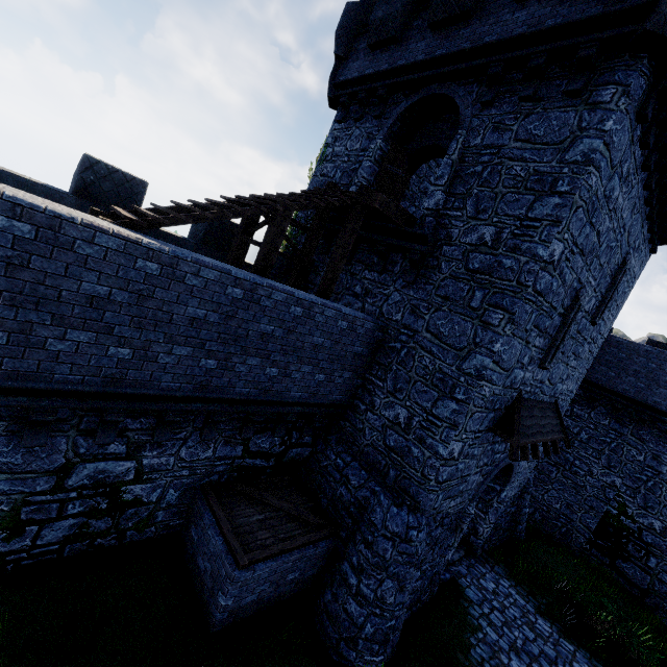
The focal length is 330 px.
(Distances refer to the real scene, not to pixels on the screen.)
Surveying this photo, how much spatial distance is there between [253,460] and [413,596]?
5459mm

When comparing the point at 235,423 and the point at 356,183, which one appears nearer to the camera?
the point at 235,423

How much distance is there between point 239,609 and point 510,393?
801 cm

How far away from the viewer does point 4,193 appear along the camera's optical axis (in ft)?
13.2

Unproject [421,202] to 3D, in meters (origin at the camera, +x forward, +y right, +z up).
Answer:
(15.67, 4.14, 6.15)

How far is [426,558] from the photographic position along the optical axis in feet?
29.0

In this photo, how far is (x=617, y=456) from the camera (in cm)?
1611

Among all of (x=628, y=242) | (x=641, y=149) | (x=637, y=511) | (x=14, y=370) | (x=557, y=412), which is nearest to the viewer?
(x=14, y=370)

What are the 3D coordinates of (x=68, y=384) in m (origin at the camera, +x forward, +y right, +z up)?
(5.15, -4.09, -0.78)

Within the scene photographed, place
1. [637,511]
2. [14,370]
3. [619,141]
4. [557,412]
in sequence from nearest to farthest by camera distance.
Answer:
[14,370] → [619,141] → [557,412] → [637,511]

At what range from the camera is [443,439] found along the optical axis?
25.8 feet

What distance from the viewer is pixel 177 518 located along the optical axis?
811cm

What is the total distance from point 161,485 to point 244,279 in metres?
5.05

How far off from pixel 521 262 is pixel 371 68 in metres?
9.03

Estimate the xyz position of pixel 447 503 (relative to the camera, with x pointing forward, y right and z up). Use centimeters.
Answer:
(898, 307, -459)

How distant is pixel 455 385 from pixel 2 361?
321 inches

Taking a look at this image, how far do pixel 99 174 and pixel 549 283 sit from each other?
10.7 metres

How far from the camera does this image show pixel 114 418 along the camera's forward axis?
19.5ft

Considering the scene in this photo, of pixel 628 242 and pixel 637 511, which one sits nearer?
pixel 628 242

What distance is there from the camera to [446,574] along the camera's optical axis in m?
10.9

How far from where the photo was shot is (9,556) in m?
6.06

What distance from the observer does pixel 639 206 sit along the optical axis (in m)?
9.67

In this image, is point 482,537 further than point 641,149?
Yes
